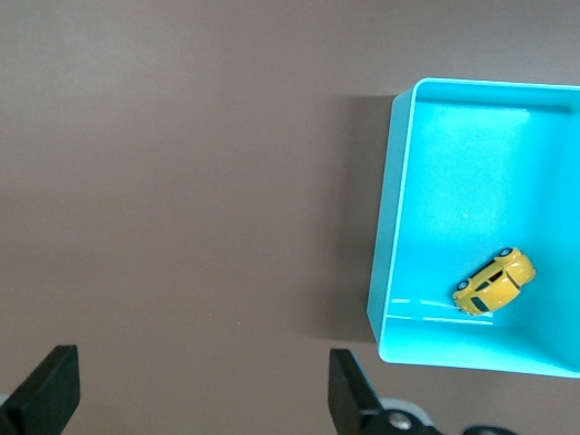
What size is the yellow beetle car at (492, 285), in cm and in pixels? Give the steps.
True span ≈ 10.3 cm
Edge pixels: (463, 309), (528, 258)
Apparent span = √((528 - 463)² + (309 - 258)²) = 83 px
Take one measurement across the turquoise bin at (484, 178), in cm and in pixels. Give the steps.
True span ≈ 32.2 cm
Edge pixels: (475, 368), (492, 81)
Apparent span = √((492 - 475)² + (368 - 81)²) = 288 px
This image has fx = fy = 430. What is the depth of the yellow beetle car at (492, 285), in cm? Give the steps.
Depth = focal length × true span / apparent span = 430 × 10.3 / 83 = 53.4 cm
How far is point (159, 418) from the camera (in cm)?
63.4
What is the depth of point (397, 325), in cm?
58.0
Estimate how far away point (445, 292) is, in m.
0.580
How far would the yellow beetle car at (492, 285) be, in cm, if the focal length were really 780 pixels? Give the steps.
Depth = focal length × true span / apparent span = 780 × 10.3 / 83 = 96.8 cm
